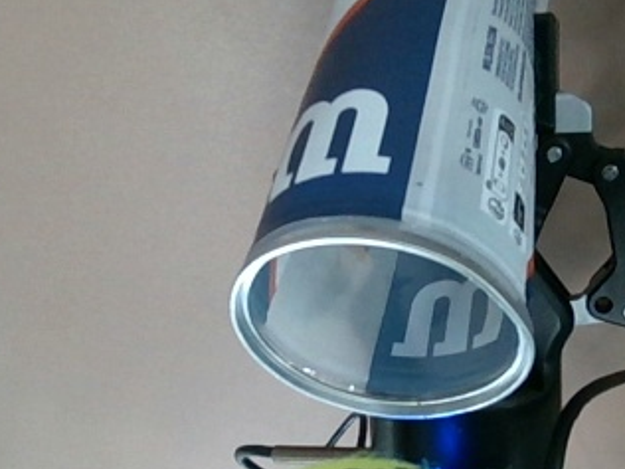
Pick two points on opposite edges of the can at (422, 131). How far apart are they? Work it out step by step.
Actual size ≈ 6.9 cm
Edge pixels: (293, 124), (534, 138)
Apparent size = √((534 − 293)² + (138 − 124)²) = 241 px
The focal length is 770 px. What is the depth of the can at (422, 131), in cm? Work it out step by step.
Depth = focal length × actual size / apparent size = 770 × 6.9 / 241 = 22.0 cm
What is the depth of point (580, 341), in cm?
56.3
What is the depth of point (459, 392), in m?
0.232
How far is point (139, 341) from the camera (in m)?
0.633
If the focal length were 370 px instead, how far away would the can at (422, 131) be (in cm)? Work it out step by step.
Depth = focal length × actual size / apparent size = 370 × 6.9 / 241 = 10.6 cm
